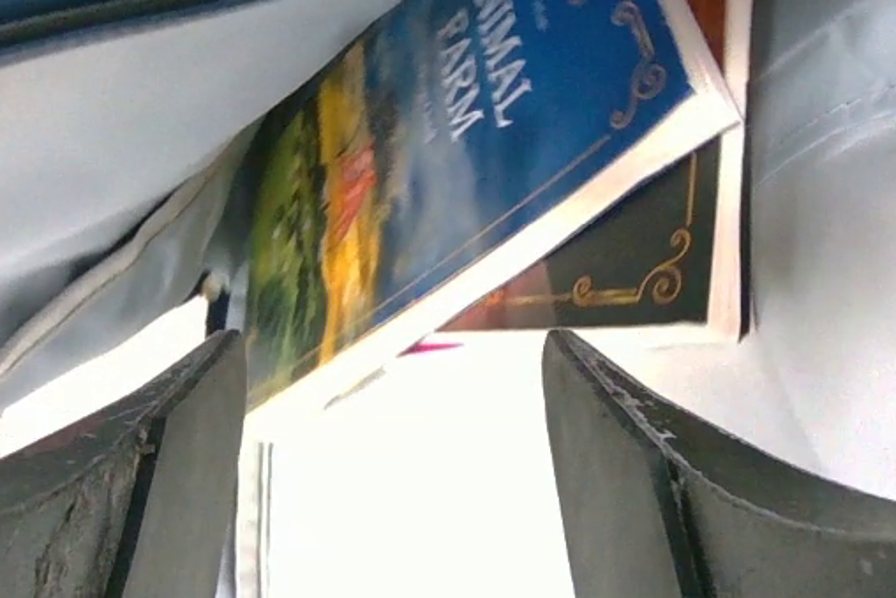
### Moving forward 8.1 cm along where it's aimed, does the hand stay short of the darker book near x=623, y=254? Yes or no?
No

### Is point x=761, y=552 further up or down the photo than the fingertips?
Down

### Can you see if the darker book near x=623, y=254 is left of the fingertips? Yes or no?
No

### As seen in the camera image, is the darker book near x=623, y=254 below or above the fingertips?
Above

